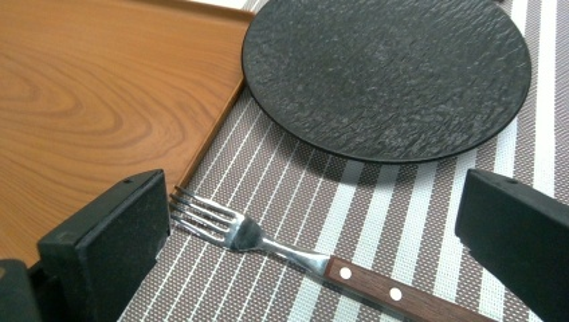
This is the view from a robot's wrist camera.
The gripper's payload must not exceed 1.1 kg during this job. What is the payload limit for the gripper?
The payload limit is 1.1 kg.

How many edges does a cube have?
Twelve edges

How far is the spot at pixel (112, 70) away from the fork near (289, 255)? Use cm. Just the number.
23

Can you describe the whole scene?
A striped woven mat covers the surface, with a dark textured plate and a metal fork on it. A brown wood-grain surface with a raised edge sits to the left. Black gripper fingers reach in from both sides of the view.

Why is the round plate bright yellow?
The plate isn't yellow; it is black.

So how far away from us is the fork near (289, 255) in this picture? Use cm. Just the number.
17

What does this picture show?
A fork with a wooden handle lies on a striped mat near a dark plate and a wood-grain tray, with gripper fingers at the edges.

